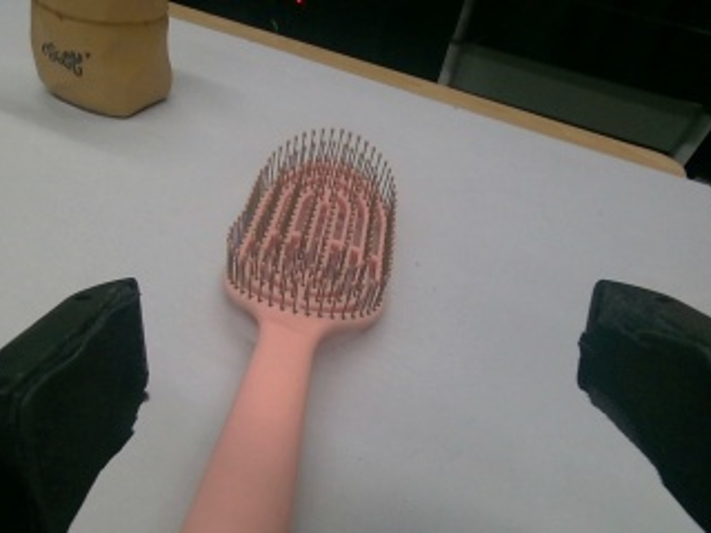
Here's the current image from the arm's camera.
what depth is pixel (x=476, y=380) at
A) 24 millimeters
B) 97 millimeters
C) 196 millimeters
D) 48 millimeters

C

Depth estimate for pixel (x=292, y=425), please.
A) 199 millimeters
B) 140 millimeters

B

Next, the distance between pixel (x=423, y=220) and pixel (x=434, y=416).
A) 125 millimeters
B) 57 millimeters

A

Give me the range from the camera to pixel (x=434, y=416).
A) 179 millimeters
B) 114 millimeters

A

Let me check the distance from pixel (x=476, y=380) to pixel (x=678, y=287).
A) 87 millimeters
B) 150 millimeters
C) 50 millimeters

B

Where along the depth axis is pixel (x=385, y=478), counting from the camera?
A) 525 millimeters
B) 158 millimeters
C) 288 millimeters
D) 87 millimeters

B

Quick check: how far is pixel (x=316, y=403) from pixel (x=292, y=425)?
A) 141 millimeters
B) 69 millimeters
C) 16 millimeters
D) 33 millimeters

D

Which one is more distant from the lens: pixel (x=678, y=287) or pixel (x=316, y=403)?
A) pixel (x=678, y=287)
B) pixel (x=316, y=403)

A

